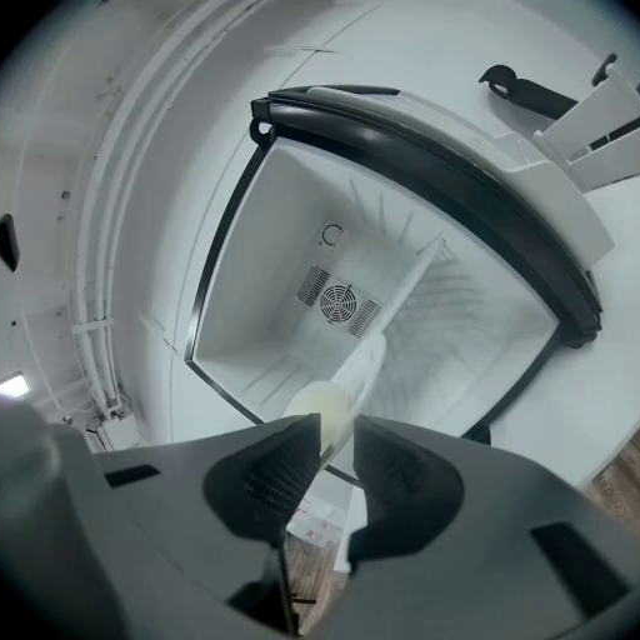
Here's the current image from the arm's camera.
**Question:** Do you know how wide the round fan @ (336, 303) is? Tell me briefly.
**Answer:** 7.7 cm wide.

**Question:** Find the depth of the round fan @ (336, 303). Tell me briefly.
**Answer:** About 41.0 cm from the camera.

